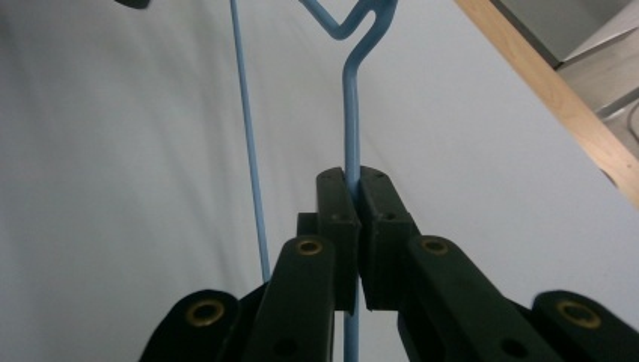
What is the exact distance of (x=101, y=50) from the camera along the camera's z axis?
0.798ft

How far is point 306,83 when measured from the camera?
27.7 centimetres

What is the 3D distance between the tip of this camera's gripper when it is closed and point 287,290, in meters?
0.056

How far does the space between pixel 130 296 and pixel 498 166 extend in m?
0.295

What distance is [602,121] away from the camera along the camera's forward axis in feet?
1.366

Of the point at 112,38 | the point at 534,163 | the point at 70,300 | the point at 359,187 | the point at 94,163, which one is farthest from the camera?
the point at 534,163

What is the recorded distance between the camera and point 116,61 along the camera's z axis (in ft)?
0.797

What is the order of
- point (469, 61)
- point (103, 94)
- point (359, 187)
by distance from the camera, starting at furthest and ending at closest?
point (469, 61) > point (103, 94) > point (359, 187)

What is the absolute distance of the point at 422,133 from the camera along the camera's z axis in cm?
28.4

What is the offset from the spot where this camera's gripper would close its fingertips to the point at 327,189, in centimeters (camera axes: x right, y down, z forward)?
(-0.6, -0.4, -1.5)

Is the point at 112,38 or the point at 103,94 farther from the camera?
the point at 112,38

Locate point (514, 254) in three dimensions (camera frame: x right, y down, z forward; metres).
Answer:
(0.152, 0.057, 0.254)

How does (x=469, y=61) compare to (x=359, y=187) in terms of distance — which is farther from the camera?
(x=469, y=61)

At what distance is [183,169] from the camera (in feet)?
0.721

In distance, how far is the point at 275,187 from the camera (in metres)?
0.230

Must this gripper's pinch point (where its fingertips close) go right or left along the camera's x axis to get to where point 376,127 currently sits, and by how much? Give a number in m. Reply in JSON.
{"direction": "right", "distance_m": 0.039}

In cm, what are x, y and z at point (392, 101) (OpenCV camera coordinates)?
(6.5, -7.0, 29.1)

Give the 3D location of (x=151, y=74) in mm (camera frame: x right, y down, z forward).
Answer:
(-126, -80, 245)

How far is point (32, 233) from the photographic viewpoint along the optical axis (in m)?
0.183

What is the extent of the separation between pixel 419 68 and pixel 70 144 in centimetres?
29.4

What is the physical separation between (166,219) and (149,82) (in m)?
0.109

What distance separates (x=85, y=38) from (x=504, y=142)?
0.360 meters

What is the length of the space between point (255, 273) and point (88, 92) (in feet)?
0.564

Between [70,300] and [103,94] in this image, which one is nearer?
[70,300]

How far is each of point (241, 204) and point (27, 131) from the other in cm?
14.1

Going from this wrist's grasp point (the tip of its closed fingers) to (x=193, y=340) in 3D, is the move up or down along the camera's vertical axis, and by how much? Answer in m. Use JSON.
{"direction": "down", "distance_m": 0.018}

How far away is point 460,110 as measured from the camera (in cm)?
30.7
